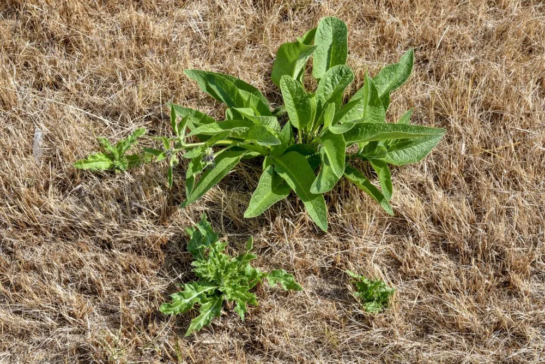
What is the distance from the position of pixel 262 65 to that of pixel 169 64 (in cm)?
53

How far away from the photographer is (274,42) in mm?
2756

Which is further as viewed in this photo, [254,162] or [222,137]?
[254,162]

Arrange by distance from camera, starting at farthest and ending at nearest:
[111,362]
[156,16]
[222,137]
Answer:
[156,16], [111,362], [222,137]

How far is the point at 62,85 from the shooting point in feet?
8.77

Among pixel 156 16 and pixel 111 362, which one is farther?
pixel 156 16

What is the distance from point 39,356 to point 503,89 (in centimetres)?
285

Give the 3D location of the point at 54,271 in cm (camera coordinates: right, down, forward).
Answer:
(-113, 47, 246)

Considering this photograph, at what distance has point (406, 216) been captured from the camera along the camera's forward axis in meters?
2.53

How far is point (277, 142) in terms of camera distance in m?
2.07

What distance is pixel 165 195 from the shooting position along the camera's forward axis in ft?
8.27

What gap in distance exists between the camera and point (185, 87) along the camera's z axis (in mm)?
2648

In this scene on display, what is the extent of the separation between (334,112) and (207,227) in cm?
86

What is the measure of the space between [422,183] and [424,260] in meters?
0.42

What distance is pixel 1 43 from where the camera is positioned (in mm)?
2693

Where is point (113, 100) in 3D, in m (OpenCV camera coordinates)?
(-0.89, -0.46, 2.65)

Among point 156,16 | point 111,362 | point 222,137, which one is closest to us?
point 222,137

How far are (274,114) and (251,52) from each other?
1.53ft

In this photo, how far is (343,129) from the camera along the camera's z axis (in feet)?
6.76

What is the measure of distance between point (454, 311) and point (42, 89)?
2.53 m

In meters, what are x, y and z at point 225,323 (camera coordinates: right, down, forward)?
(-0.24, 0.72, 2.41)

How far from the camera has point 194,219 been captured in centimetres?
252

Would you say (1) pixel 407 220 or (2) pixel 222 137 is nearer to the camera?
(2) pixel 222 137
